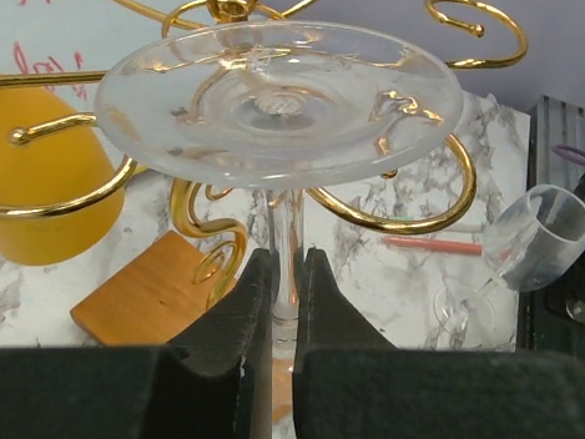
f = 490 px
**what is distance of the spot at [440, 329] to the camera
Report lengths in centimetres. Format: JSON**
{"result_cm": 49.8}

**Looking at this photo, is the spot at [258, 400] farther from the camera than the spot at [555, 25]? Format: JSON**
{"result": false}

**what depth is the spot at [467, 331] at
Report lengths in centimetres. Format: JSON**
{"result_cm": 50.2}

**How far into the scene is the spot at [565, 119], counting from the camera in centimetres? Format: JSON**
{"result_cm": 75.3}

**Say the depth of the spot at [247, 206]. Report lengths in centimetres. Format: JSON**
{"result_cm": 55.3}

